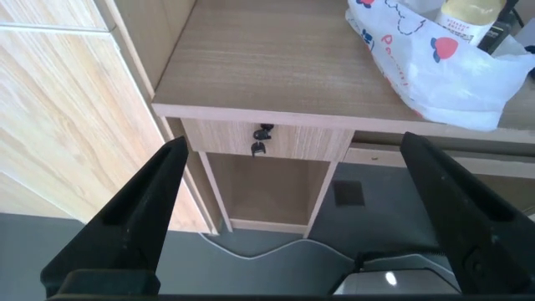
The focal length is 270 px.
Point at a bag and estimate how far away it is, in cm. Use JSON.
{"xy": [454, 83], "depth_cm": 32.9}
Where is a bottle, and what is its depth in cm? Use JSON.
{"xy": [466, 17], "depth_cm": 32.1}
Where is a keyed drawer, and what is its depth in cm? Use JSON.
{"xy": [220, 137], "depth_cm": 48.3}
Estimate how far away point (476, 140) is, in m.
0.48
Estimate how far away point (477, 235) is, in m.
0.08
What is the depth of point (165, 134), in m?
0.48
